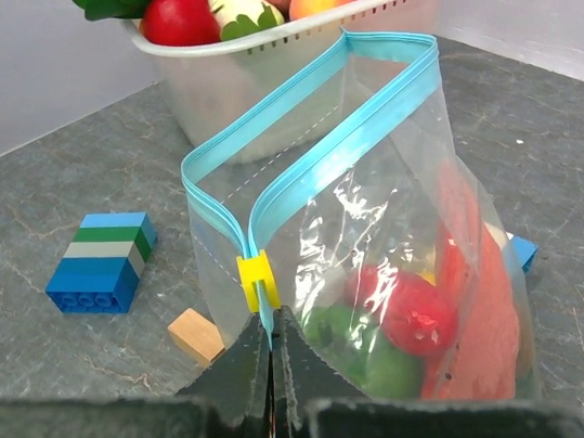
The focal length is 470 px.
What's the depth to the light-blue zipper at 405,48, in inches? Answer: Estimated at 8.5 in.
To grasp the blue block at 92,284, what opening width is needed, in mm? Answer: Looks like 47 mm.
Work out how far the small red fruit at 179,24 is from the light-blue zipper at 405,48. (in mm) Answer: roughly 305 mm
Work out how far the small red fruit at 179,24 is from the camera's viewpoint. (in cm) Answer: 44.7 cm.
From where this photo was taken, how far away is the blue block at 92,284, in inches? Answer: About 15.5 in from the camera.
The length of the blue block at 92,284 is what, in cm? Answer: I'd say 7.4 cm.
